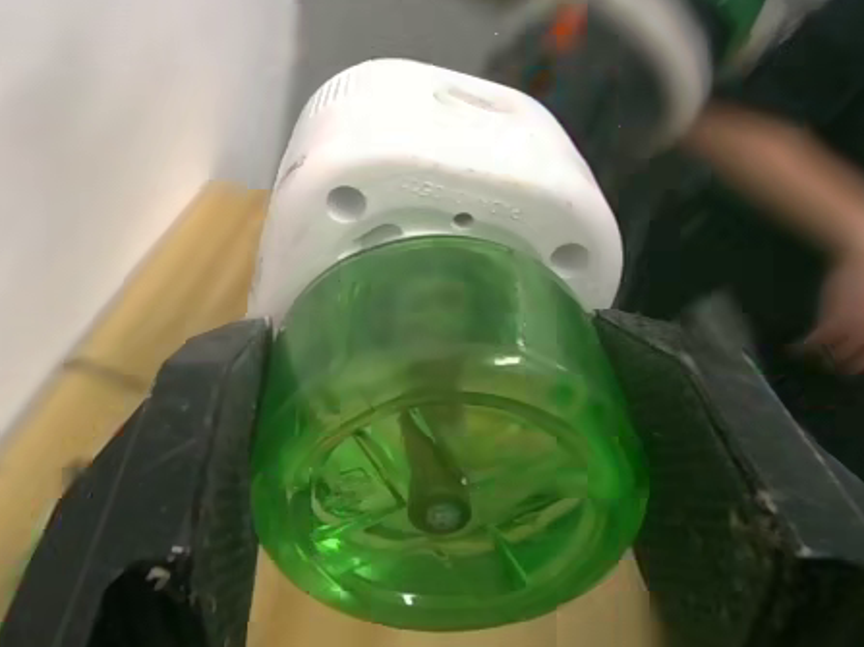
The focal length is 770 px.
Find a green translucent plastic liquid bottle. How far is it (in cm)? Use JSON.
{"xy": [451, 474], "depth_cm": 8.2}
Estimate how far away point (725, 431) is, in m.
0.066
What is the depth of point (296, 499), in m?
0.081
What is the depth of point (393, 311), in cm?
8.2
